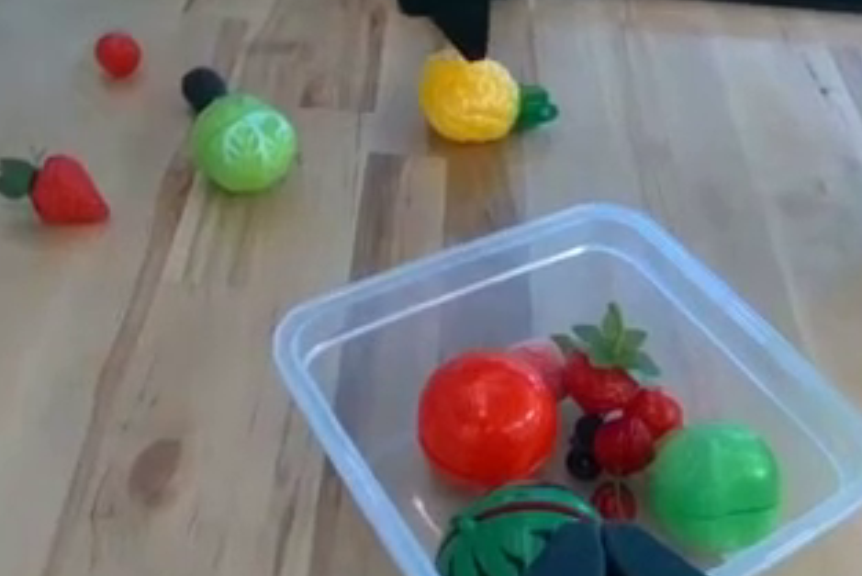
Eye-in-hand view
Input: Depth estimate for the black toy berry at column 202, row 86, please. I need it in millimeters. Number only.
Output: 528
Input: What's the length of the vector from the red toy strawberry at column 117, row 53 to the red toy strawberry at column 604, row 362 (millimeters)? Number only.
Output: 390
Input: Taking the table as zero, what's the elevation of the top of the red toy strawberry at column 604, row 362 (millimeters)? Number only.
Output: 53
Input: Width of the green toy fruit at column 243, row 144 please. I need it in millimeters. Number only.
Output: 54
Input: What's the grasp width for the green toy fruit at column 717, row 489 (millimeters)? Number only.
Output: 51
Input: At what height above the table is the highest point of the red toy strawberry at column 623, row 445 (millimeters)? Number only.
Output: 39
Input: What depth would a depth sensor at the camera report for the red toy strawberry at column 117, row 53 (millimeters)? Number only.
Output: 550
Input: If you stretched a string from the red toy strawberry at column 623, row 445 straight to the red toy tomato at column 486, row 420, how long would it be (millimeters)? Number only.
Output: 58
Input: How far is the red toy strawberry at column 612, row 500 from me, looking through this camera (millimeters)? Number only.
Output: 370
